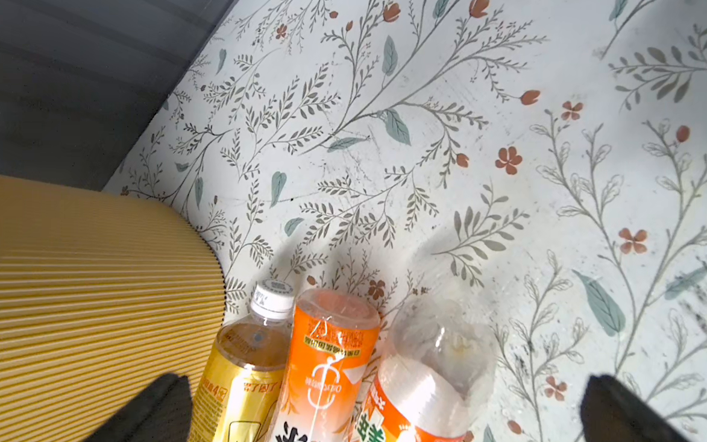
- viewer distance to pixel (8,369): 0.27 meters
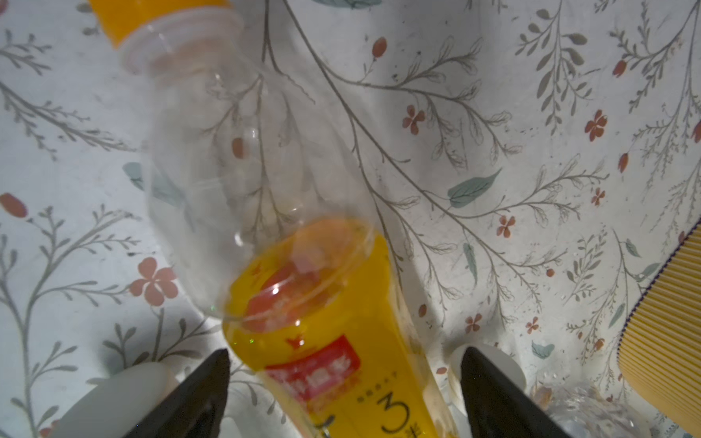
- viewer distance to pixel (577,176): 0.17 meters
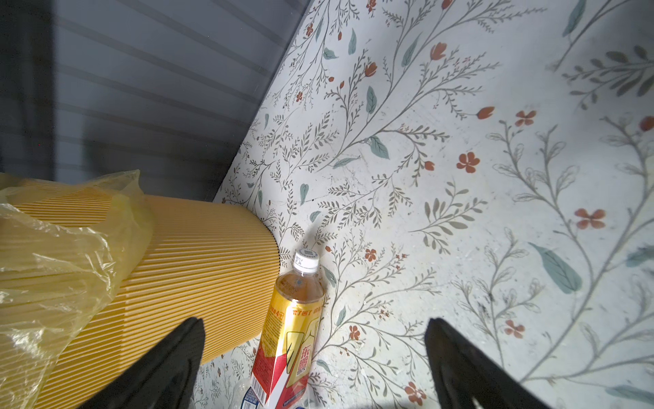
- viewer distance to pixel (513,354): 0.17 meters
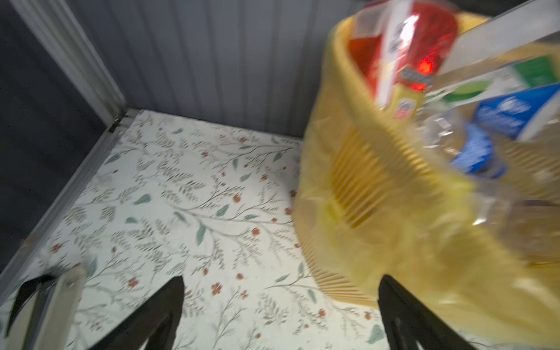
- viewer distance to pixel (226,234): 0.36 meters
